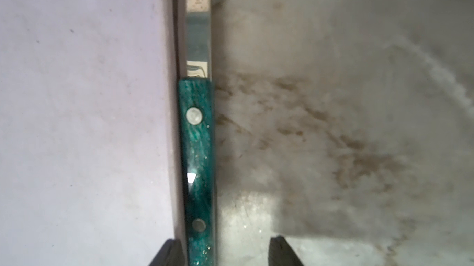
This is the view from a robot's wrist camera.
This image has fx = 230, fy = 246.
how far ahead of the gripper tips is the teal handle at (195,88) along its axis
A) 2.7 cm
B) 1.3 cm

B

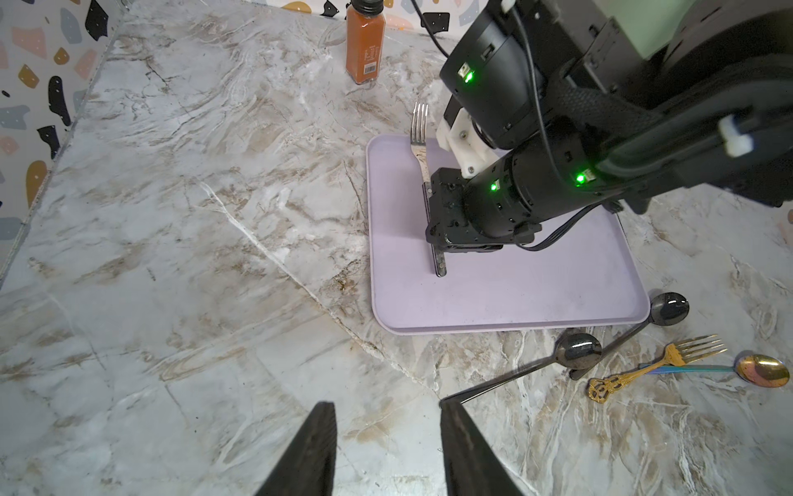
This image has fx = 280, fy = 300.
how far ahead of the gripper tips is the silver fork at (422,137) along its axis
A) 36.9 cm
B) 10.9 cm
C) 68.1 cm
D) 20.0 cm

A

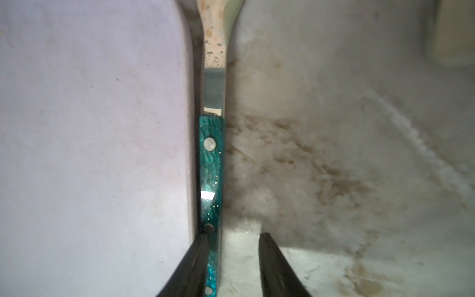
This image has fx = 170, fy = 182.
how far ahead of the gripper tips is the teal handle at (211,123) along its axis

1.2 cm

